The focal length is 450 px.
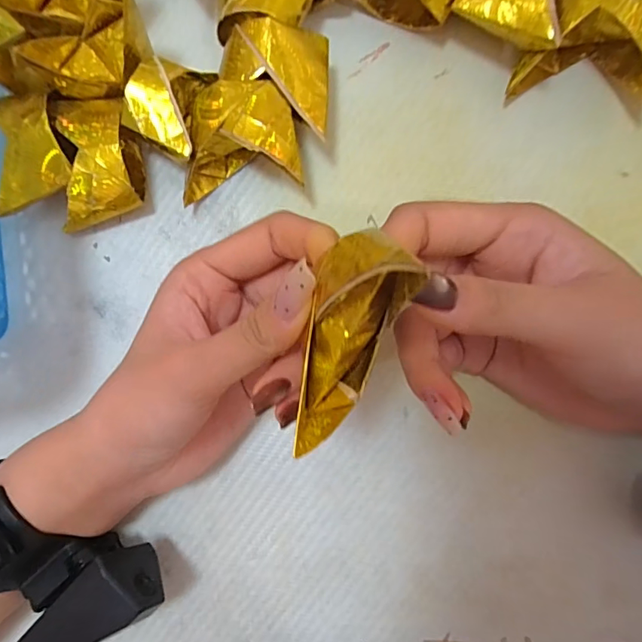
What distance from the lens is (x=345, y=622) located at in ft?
0.682

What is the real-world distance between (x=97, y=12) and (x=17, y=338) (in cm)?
16.0

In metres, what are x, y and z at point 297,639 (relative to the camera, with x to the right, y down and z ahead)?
(-0.012, 0.160, 0.207)

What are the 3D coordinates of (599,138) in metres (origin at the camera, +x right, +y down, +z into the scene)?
(0.125, -0.080, 0.236)

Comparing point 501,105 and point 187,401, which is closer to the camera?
point 187,401

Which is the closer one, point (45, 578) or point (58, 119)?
point (45, 578)

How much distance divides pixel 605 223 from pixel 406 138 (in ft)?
0.325

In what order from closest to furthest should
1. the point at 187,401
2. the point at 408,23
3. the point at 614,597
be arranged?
the point at 187,401, the point at 614,597, the point at 408,23

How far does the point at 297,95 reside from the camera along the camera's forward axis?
215mm

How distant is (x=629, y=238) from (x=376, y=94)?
0.442 ft

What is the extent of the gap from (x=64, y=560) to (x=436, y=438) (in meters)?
0.178

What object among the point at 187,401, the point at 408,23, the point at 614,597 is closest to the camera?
the point at 187,401

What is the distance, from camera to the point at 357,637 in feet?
0.679

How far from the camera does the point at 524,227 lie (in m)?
0.162

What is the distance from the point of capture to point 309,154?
23.7 cm

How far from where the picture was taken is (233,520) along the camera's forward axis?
21.5 centimetres

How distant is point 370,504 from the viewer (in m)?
0.215

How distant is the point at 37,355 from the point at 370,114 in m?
0.209

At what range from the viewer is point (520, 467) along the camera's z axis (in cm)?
21.6

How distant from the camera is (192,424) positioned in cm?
15.8

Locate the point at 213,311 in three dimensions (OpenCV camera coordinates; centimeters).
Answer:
(-4.3, -0.3, 17.5)

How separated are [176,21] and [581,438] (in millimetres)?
284

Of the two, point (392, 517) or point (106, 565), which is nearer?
point (106, 565)
